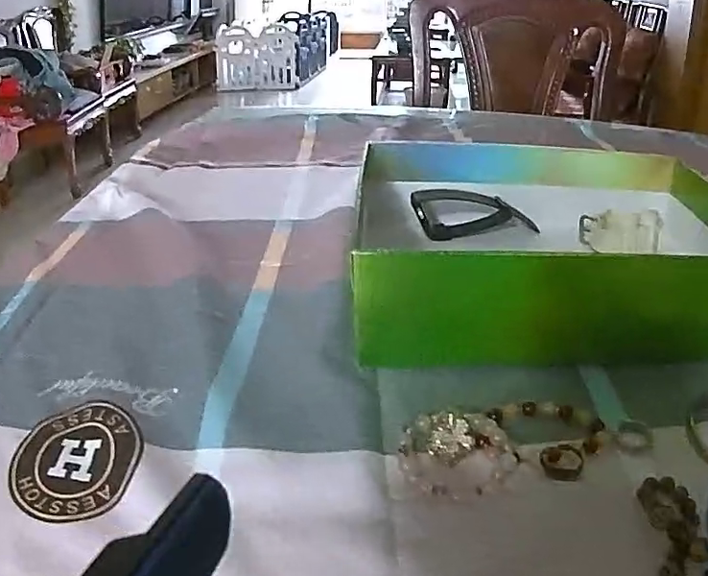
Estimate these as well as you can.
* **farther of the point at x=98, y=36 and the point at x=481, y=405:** the point at x=98, y=36
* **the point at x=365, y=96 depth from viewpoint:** 443.5 centimetres
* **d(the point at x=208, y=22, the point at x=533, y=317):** 580.7 centimetres
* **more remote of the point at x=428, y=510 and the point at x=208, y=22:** the point at x=208, y=22
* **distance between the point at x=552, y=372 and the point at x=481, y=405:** 5.3 centimetres
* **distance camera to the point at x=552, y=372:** 32.3 centimetres
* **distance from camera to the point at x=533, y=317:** 30.8 centimetres
